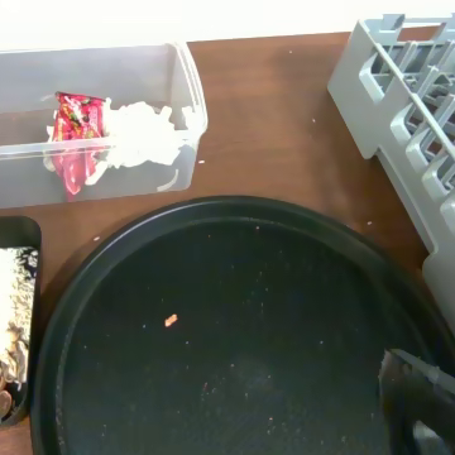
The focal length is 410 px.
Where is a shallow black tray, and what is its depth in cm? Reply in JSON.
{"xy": [248, 379], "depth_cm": 35.0}
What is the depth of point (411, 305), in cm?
39.3
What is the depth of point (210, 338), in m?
0.369
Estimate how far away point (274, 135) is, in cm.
52.9
